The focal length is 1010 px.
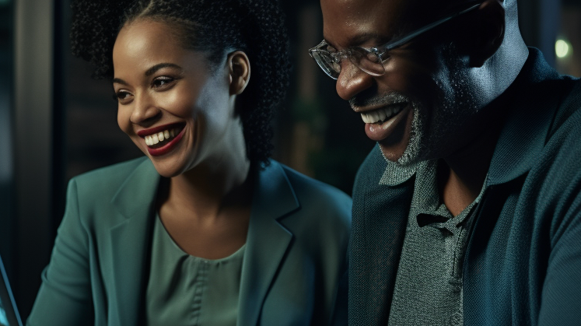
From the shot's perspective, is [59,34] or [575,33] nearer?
[59,34]

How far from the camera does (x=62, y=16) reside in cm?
203

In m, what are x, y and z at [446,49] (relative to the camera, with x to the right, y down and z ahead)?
(0.21, -0.16, 1.39)

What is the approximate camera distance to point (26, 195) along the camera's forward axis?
6.67 feet

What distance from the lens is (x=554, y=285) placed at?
1221 millimetres

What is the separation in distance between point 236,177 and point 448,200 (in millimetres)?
573

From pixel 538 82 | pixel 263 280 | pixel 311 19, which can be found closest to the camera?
pixel 538 82

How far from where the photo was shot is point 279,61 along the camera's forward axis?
2.16m

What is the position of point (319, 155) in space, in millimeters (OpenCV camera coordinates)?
(172, -46, 6062)

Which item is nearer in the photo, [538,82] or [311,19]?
[538,82]

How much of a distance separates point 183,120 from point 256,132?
0.24m

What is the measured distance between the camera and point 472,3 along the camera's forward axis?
1405 mm

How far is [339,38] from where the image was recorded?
1.42m

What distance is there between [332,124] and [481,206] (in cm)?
634

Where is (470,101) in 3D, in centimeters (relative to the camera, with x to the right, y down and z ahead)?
(25, -9, 143)

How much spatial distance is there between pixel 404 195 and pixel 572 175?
0.38m

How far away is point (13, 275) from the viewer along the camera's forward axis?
215 cm

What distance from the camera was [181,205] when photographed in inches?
79.8

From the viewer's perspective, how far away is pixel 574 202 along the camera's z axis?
4.14 feet

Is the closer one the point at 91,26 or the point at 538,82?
the point at 538,82

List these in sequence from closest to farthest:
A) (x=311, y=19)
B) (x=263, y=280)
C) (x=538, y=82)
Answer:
(x=538, y=82) < (x=263, y=280) < (x=311, y=19)

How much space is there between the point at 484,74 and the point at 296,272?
0.63m

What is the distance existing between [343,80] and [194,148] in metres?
0.54
